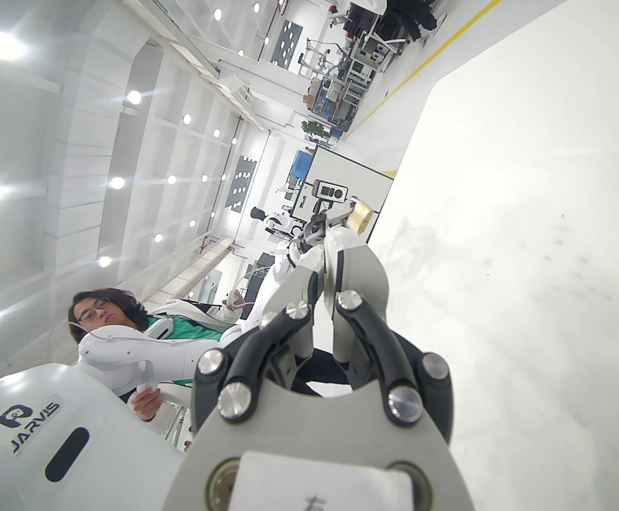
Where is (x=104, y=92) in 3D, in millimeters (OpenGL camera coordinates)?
(-2516, 1826, -2565)

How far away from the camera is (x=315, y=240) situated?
0.401m

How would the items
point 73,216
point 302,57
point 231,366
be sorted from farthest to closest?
1. point 302,57
2. point 73,216
3. point 231,366

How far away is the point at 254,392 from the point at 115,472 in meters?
0.409

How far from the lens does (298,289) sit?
103 millimetres

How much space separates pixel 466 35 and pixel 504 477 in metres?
2.862

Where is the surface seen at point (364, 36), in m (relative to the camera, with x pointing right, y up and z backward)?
(0.864, 3.422, -3.668)

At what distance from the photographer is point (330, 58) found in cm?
486.3

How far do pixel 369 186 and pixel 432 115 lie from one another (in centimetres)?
160.4

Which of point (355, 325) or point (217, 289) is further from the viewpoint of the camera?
point (217, 289)

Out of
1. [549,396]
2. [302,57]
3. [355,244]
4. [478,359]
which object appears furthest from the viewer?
[302,57]

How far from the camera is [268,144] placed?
5.967 metres

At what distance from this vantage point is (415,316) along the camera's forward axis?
0.362 metres

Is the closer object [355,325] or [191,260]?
[355,325]

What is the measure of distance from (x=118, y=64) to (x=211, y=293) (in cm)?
492.1

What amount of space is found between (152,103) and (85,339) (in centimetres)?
419.8

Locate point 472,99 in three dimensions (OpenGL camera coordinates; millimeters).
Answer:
(285, 255, -396)

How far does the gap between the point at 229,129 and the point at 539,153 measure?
21.323 ft

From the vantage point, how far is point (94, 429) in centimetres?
28.3

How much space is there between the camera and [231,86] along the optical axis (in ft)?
14.255

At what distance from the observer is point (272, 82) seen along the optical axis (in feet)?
15.401

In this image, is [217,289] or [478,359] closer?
[478,359]

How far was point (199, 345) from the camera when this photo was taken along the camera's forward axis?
1.827 ft
